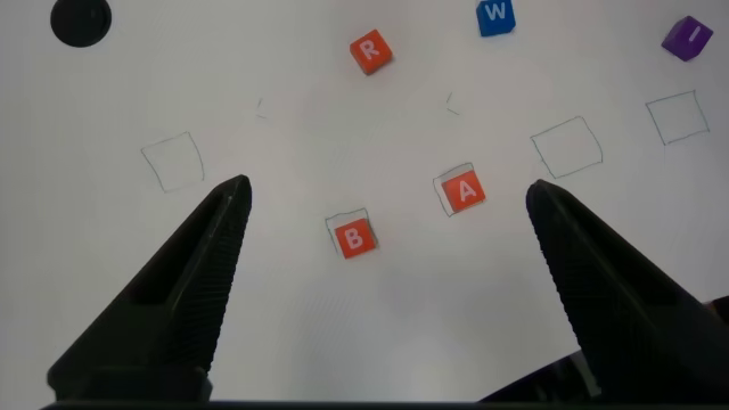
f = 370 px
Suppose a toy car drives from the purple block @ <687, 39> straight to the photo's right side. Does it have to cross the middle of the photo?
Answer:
no
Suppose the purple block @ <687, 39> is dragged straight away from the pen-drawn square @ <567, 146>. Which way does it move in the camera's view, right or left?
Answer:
right
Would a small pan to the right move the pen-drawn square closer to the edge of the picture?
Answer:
no
